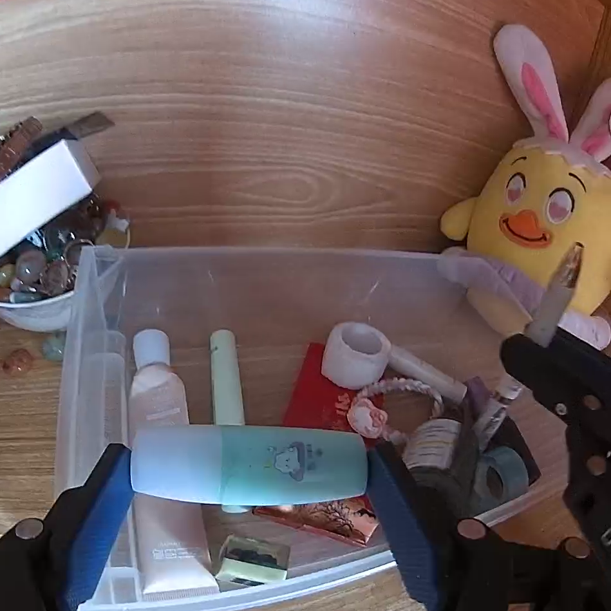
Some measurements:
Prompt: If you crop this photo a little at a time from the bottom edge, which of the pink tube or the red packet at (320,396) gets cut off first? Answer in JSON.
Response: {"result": "the pink tube"}

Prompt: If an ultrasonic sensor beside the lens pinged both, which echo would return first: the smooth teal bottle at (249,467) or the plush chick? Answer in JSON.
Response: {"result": "the smooth teal bottle"}

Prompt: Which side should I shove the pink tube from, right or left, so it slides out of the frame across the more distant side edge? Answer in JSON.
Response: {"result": "left"}

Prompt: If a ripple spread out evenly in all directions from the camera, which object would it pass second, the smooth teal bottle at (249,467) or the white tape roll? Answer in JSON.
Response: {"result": "the white tape roll"}

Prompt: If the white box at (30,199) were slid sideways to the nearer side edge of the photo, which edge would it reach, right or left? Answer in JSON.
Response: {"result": "left"}

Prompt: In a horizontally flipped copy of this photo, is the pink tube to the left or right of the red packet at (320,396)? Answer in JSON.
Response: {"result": "right"}

